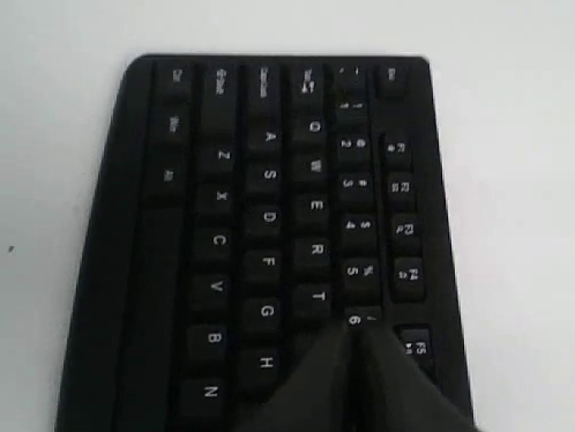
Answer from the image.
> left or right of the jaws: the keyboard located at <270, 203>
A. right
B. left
B. left
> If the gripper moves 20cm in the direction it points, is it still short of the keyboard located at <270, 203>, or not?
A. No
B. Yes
A. No
